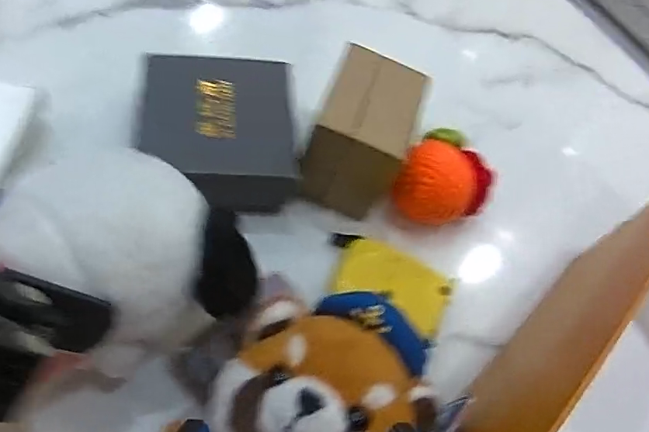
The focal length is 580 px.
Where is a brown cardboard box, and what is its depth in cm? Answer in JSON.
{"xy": [359, 143], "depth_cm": 22.0}
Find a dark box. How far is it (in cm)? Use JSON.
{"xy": [216, 119], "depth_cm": 23.0}
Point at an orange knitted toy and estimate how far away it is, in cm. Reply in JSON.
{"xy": [441, 185], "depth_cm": 25.2}
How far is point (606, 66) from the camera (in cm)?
38.0
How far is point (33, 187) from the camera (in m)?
0.148
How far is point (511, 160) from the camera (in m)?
0.318
